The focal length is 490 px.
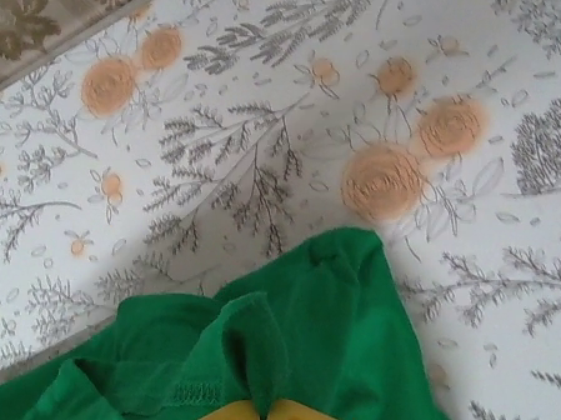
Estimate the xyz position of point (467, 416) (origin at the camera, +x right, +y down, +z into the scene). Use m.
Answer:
(0.082, 0.090, 0.211)

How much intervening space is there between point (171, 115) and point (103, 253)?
0.296 feet

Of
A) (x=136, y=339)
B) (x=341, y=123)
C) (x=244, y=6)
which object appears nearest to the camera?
(x=136, y=339)

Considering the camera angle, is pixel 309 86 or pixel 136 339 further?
pixel 309 86

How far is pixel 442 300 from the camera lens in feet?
0.74

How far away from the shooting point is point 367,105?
25.6 centimetres

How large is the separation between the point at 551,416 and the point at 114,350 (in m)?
0.20

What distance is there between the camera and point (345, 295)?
213mm

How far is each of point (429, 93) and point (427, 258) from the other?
82 mm

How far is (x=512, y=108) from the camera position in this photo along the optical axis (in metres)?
0.24

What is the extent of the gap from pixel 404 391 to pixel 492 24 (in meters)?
0.18

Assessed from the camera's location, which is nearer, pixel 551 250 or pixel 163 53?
pixel 551 250

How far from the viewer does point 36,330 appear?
0.28 metres

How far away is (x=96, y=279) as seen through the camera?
278 mm

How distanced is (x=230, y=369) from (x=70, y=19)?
322mm

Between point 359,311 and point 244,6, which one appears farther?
point 244,6

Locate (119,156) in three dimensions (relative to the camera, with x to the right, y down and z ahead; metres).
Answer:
(-0.097, -0.032, 0.292)

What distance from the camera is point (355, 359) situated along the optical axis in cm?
20.8

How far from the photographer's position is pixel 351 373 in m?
0.20

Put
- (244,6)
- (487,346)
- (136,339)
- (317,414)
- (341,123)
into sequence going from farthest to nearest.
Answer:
1. (244,6)
2. (341,123)
3. (136,339)
4. (487,346)
5. (317,414)

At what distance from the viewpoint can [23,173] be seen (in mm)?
310

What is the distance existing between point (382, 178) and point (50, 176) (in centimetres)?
20.5

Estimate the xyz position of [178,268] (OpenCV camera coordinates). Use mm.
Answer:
(-56, 32, 265)
